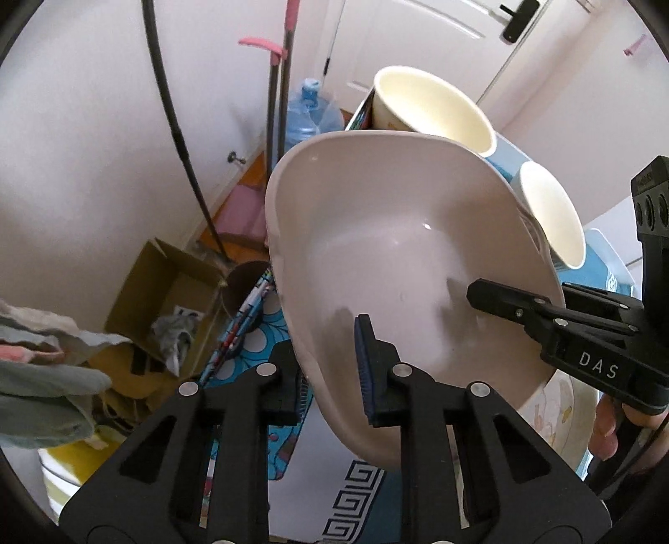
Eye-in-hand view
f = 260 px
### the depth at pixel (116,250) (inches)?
Approx. 20.7 in

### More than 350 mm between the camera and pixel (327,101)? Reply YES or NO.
YES

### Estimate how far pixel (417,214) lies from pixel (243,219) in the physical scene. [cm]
Approx. 95.7 cm

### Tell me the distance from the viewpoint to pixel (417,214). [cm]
Approx. 18.4 cm

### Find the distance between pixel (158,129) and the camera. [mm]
Approx. 470 mm

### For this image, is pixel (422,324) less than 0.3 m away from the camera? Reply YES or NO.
YES

